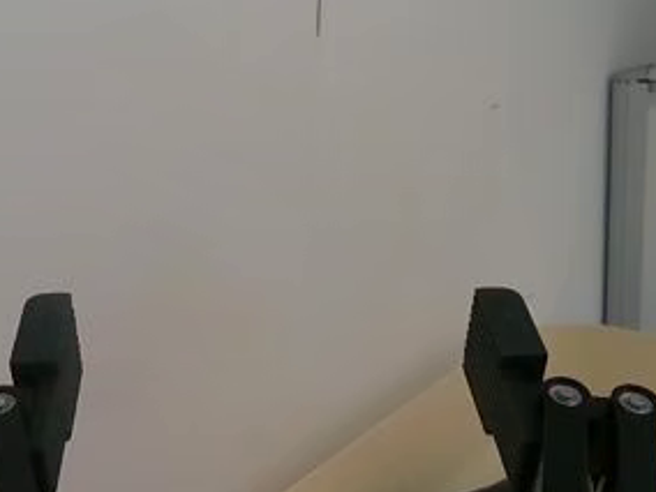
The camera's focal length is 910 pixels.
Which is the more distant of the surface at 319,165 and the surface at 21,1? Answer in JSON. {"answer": "surface at 319,165"}
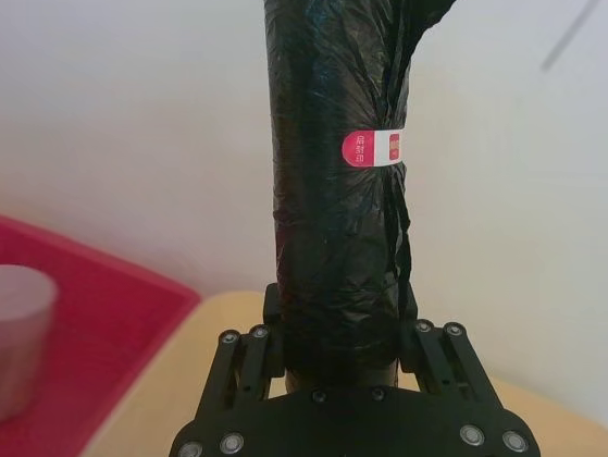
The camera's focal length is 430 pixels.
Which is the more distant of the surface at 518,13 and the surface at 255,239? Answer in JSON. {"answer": "surface at 255,239"}
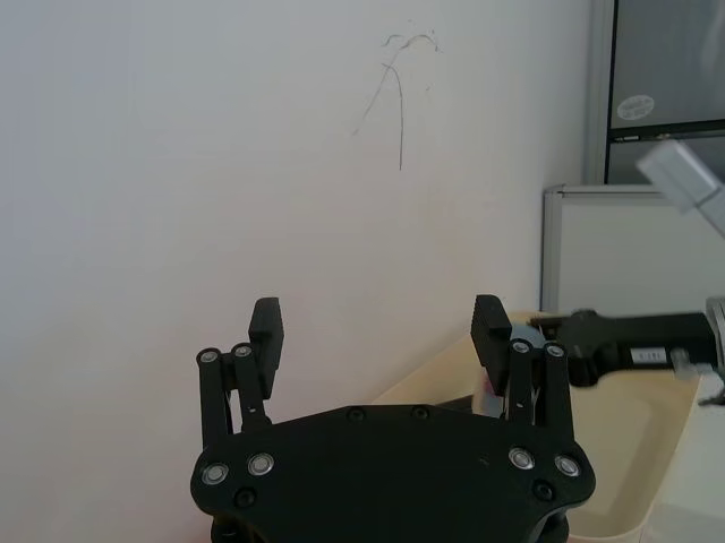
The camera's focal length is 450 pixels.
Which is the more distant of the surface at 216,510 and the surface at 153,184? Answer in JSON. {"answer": "surface at 153,184"}
